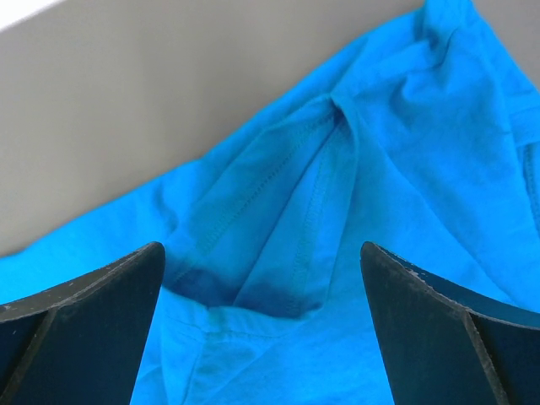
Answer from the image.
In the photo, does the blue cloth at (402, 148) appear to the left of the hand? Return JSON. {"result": false}
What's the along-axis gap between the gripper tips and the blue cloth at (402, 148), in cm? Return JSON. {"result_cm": 4.3}
